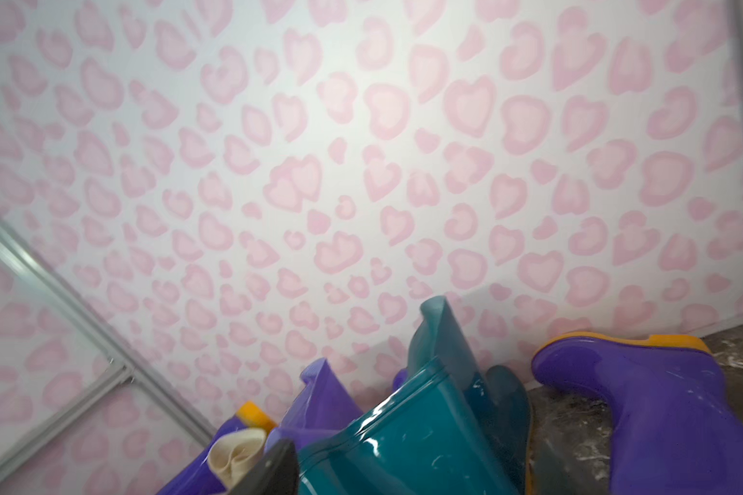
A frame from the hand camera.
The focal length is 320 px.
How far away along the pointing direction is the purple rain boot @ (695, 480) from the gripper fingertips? I'd say 141 millimetres.
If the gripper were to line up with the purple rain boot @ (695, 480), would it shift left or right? I'm going with right.
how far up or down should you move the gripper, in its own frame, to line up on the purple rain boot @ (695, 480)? Shift 232 millimetres down.
